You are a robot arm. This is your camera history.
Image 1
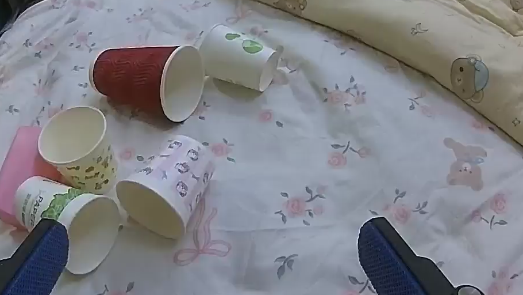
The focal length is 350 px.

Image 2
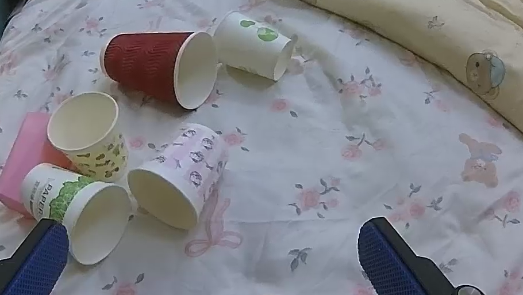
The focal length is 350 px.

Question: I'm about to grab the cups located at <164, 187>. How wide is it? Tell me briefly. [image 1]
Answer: roughly 2.2 inches

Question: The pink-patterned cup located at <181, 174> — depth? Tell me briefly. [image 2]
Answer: 10.6 inches or so.

